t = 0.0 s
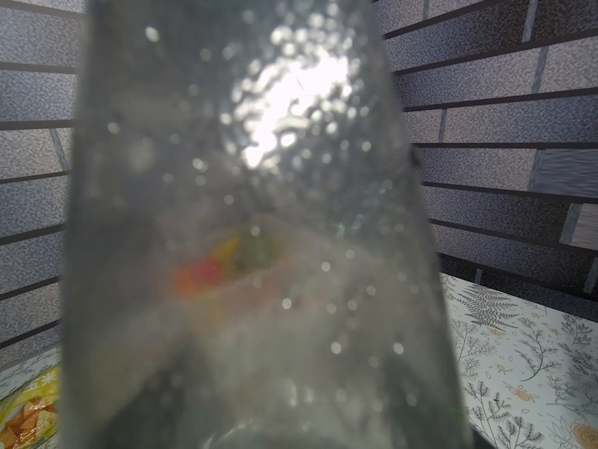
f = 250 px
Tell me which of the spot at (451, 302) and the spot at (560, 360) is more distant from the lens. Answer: the spot at (451, 302)
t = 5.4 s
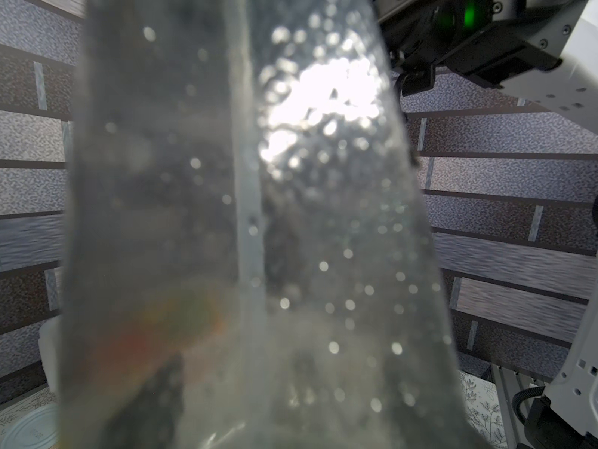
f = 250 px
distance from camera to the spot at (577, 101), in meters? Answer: ~0.233 metres
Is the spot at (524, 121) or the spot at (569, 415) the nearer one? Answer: the spot at (569, 415)
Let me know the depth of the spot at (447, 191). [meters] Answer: ~0.626 metres
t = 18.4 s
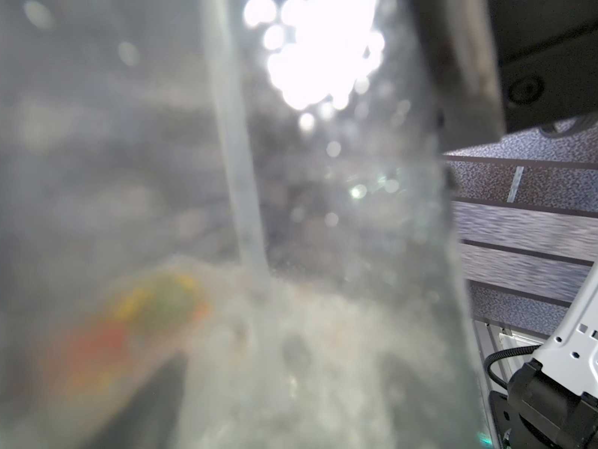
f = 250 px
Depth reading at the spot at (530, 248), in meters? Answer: ~0.575 metres
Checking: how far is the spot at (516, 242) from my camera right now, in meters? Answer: ~0.582 metres
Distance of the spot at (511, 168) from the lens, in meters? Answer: ~0.553 metres
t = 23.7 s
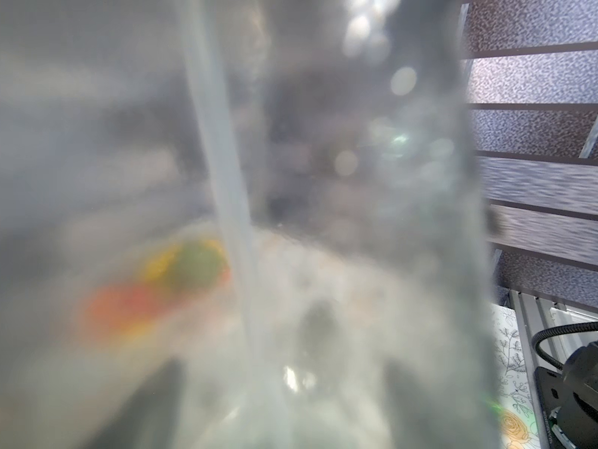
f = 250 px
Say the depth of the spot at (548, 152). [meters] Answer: ~0.508 metres
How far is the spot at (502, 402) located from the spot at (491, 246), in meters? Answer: ~0.324 metres
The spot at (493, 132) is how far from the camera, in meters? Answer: ~0.536 metres
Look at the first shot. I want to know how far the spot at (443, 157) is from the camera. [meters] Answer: ~0.648 metres
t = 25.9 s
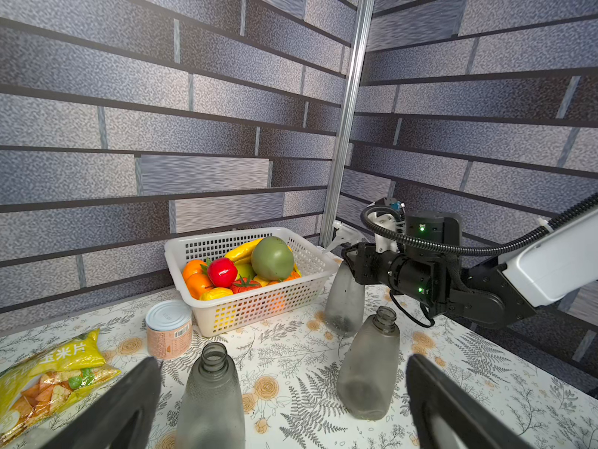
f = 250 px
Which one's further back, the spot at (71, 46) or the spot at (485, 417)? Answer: the spot at (71, 46)
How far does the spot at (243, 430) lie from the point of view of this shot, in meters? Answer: ~0.289 metres
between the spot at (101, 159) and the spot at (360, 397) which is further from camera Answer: the spot at (101, 159)
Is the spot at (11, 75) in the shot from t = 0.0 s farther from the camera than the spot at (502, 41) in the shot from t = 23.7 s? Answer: nope
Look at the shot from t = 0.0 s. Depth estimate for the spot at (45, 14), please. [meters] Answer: ~0.395 metres
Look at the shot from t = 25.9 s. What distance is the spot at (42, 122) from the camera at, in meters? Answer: ~0.389 metres
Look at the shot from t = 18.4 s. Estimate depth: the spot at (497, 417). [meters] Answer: ~0.419 metres
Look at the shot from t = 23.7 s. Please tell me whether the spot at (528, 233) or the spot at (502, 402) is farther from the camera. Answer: the spot at (528, 233)
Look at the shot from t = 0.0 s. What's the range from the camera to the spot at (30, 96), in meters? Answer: ~0.398 metres
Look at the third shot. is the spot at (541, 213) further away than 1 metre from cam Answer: nope
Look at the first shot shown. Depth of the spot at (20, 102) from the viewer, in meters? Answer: ~0.392 metres
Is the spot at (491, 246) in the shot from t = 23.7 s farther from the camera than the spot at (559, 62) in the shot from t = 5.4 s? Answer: yep
